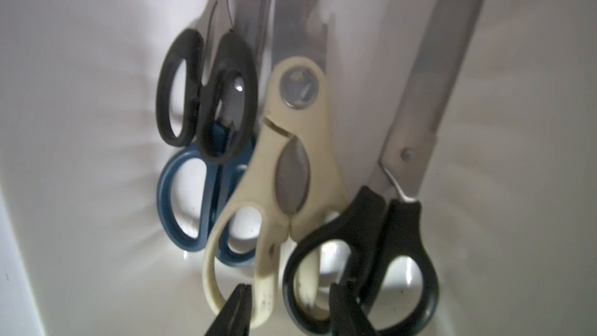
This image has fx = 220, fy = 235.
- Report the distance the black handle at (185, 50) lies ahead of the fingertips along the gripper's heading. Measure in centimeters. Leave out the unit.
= 5.2
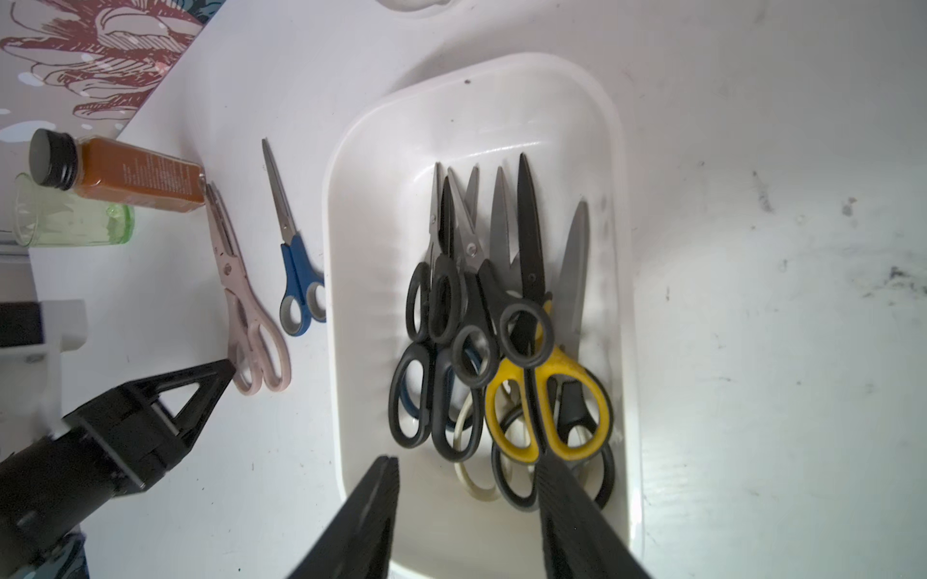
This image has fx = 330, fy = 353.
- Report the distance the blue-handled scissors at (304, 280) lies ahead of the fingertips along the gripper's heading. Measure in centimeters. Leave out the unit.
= 19.3
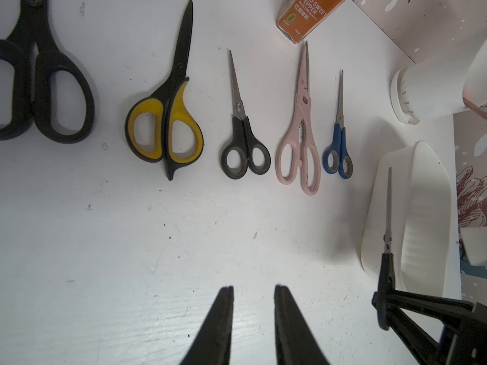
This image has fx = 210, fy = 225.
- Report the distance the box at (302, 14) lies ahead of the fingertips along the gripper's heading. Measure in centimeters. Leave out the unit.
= 25.2
